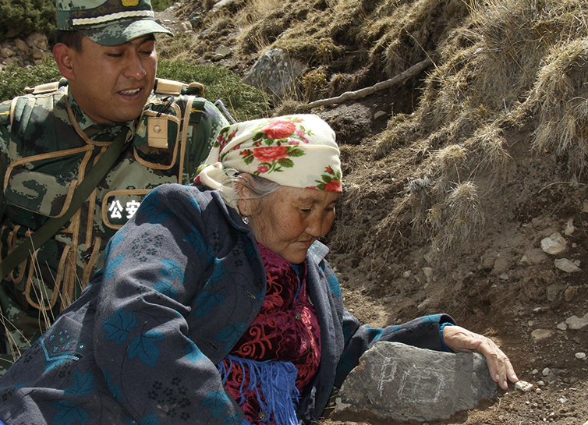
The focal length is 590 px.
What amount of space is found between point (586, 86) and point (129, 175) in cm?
254

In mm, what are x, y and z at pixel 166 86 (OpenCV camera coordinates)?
(-696, -685, 3238)

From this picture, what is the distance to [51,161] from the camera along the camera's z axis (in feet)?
9.75

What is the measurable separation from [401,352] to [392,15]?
457cm

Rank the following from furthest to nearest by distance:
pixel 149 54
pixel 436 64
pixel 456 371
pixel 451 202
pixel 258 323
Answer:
pixel 436 64 → pixel 451 202 → pixel 149 54 → pixel 456 371 → pixel 258 323

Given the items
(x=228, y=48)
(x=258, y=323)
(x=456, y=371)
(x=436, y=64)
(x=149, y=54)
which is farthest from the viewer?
(x=228, y=48)

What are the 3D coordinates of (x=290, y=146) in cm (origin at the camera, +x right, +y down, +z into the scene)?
(-1, -23, 208)

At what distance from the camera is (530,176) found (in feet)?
11.2

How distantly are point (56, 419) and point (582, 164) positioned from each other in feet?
9.22

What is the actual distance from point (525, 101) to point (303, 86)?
3.23 metres

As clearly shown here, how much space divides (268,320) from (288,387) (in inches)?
10.0

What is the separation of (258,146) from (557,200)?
1.92 metres

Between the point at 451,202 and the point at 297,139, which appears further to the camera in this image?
the point at 451,202

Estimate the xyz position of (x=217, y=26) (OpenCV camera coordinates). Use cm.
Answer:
(-158, -386, 1236)

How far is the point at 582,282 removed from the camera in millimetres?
2872

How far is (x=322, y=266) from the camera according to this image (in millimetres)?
2544

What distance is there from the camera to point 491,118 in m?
3.83

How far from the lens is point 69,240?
2940 mm

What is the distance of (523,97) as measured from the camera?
3794 millimetres

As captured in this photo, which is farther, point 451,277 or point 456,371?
point 451,277

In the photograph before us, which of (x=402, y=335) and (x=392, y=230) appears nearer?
(x=402, y=335)

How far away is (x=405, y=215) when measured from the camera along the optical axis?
396 centimetres

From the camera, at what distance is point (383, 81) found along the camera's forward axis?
18.5 feet
